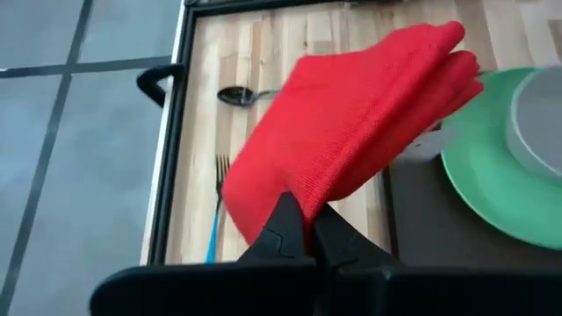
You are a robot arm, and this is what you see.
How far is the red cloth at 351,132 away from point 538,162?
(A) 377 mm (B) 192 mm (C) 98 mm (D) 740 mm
(A) 377 mm
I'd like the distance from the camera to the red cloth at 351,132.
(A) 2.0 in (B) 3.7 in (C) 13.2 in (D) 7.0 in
(B) 3.7 in
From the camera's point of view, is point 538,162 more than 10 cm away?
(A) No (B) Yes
(B) Yes
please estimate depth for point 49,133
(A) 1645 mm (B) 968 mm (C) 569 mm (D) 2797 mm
(A) 1645 mm
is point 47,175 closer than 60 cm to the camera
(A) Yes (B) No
(B) No
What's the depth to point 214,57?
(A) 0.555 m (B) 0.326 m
(A) 0.555 m
